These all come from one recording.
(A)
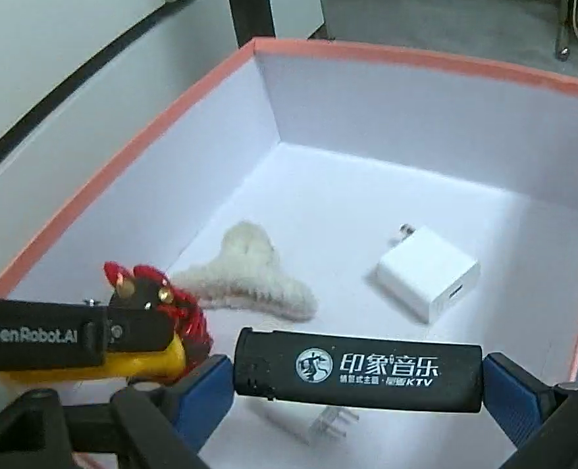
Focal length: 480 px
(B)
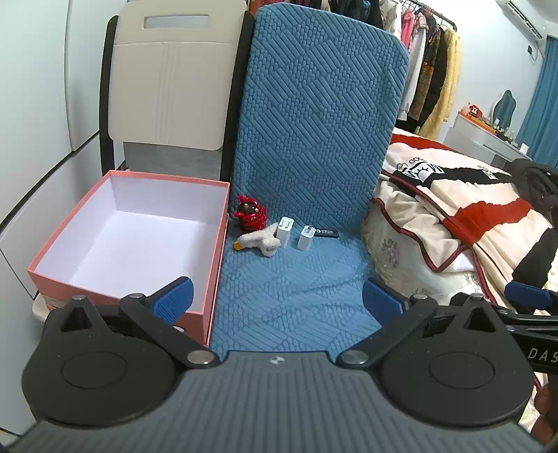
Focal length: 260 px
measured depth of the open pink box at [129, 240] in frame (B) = 51.3 centimeters
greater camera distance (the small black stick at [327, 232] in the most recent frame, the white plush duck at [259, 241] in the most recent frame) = The small black stick
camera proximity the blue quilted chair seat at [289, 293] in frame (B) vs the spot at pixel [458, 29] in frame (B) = The blue quilted chair seat at [289, 293] in frame (B)
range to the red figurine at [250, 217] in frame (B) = 55.7 centimeters
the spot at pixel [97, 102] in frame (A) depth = 49.0 centimeters
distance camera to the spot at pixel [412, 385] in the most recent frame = 4.5 centimeters
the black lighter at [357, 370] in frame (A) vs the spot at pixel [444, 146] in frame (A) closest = The black lighter at [357, 370] in frame (A)
